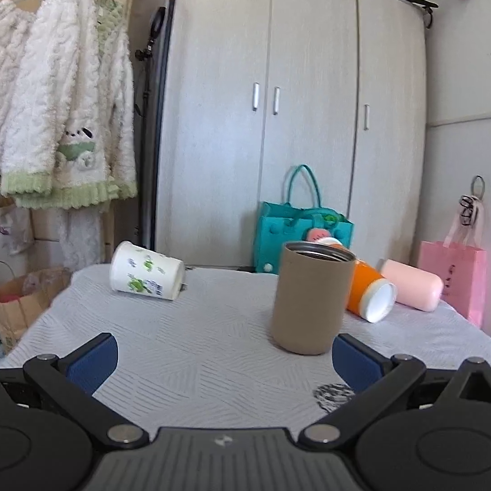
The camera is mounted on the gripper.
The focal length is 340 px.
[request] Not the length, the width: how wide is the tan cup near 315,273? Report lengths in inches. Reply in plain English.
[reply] I'd put it at 2.8 in.
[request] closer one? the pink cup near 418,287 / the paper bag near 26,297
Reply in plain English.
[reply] It looks like the pink cup is nearer.
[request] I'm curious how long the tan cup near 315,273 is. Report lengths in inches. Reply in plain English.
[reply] 4.5 in.
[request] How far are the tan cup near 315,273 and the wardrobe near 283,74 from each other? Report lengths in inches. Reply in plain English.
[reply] approx 38.9 in
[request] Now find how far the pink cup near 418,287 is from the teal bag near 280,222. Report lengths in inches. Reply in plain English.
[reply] Just about 21.7 in.
